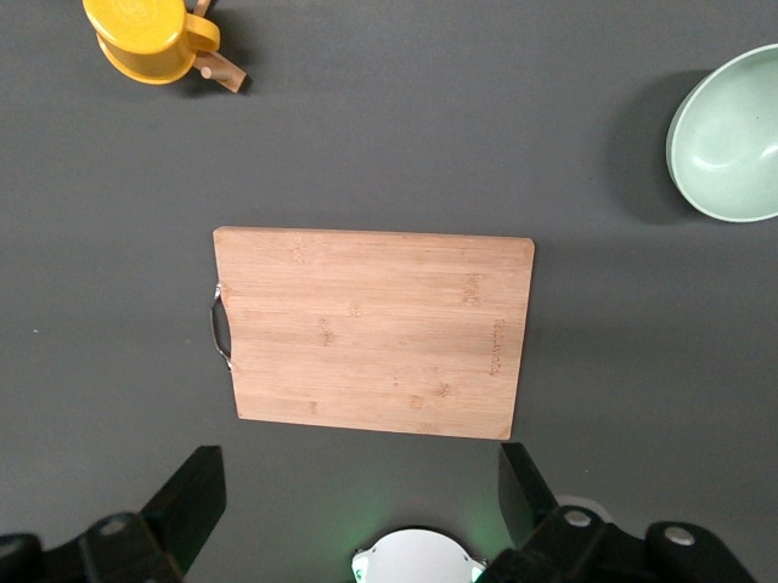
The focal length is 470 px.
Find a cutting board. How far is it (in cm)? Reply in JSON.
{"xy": [362, 330], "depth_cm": 51.5}
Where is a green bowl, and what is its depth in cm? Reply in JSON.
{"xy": [722, 139], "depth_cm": 41.0}
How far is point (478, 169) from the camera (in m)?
0.45
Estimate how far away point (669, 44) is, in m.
0.40
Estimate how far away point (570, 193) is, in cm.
45.2
